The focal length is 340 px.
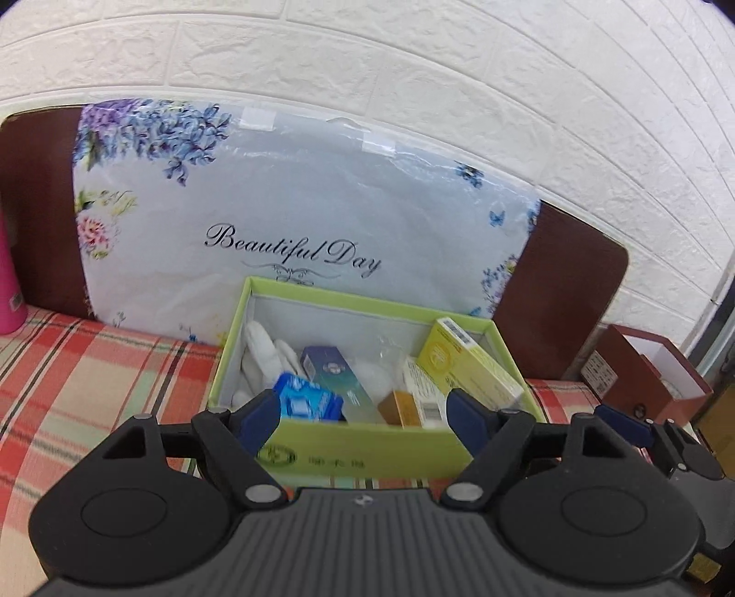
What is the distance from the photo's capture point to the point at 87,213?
0.832ft

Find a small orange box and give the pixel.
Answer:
(398, 407)

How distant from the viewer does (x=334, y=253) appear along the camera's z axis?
1.070 ft

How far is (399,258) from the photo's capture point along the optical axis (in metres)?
0.34

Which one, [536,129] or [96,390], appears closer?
[96,390]

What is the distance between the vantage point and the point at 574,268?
37.5 cm

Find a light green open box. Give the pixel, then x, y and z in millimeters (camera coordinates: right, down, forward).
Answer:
(368,448), at (4, 103, 240)

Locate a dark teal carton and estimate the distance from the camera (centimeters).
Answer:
(338, 374), 34.0 centimeters

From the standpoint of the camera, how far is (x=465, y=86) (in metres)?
0.27

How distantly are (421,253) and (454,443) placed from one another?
186 mm

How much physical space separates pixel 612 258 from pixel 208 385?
527 millimetres

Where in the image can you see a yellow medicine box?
(469, 365)

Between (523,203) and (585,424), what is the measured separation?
29.8cm

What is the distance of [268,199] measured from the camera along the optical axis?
287mm

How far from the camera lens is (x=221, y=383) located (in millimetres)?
221

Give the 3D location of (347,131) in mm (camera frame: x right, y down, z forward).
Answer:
(-13, -156, 268)

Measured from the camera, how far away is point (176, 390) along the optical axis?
0.972 feet

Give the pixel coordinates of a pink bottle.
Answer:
[7,285]

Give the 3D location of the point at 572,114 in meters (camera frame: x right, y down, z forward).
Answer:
(0.235, -0.220, 0.282)

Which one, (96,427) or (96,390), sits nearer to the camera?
(96,427)

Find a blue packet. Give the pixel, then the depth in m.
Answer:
(306,402), 0.259 m

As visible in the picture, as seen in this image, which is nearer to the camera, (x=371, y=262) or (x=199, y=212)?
(x=199, y=212)

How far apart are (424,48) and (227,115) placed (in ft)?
0.61
